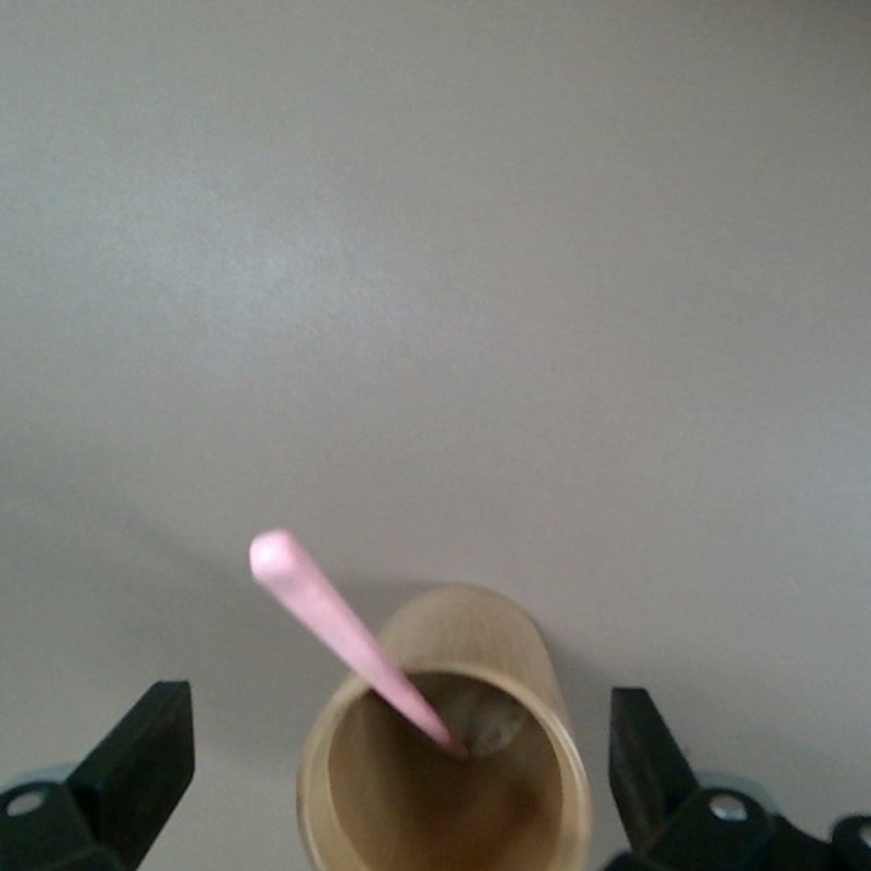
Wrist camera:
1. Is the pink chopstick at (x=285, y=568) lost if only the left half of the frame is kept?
no
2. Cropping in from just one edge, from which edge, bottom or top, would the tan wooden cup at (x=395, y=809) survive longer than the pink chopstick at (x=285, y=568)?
top
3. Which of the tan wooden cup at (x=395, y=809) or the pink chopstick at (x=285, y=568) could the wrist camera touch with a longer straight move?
the tan wooden cup
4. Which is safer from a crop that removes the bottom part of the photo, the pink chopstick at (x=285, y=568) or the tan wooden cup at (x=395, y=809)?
the pink chopstick
